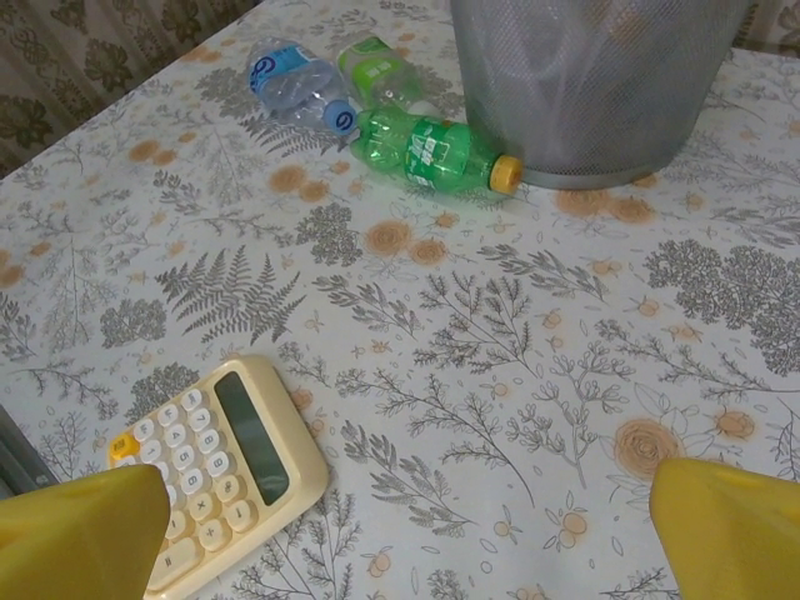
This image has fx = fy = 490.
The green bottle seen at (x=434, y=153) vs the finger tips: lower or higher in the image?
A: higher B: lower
A: higher

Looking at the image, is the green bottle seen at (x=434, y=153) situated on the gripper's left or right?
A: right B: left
A: right

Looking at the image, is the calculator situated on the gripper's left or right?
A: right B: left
B: left

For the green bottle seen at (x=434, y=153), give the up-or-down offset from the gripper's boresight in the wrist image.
Up: 1.0 cm

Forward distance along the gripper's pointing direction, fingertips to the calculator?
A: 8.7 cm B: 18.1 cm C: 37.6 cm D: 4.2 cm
B: 18.1 cm

